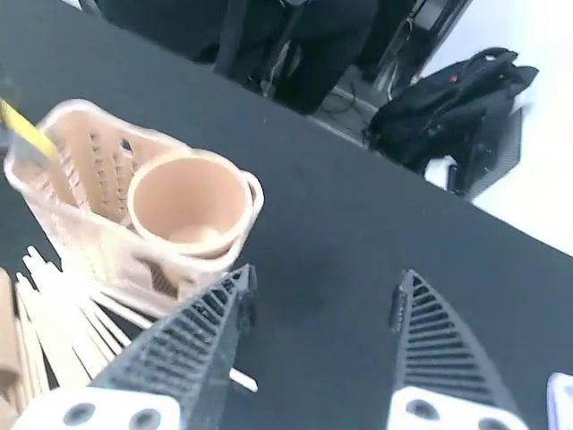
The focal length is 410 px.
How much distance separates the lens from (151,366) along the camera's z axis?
0.09 meters

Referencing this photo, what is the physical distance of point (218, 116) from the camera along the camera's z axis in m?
0.48

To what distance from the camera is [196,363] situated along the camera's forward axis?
8.9 cm

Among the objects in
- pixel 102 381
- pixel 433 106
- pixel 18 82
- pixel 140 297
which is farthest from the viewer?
pixel 433 106

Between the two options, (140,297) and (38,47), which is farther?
(38,47)

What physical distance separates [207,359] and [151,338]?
15 mm

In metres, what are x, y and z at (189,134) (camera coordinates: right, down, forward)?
(-0.104, -0.084, 0.461)

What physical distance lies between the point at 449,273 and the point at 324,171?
17.9cm

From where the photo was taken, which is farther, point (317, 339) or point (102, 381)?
point (317, 339)

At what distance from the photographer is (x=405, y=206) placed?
1.563 feet

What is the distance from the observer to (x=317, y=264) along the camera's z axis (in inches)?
16.48

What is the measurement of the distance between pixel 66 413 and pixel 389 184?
0.45m

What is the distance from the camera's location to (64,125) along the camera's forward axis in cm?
28.7

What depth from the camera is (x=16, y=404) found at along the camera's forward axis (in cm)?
31.0

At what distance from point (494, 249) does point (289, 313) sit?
260 millimetres

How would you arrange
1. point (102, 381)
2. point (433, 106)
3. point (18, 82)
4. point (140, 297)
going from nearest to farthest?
point (102, 381) → point (140, 297) → point (18, 82) → point (433, 106)

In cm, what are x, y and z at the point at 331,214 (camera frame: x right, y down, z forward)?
(5.6, 0.6, 45.0)

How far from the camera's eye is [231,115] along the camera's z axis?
1.597ft

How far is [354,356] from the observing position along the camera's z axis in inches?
15.03

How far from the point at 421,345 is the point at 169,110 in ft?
1.43

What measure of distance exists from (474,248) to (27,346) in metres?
0.45

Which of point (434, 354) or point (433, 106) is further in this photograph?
point (433, 106)

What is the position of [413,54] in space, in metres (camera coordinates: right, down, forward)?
(0.549, -0.645, 1.702)
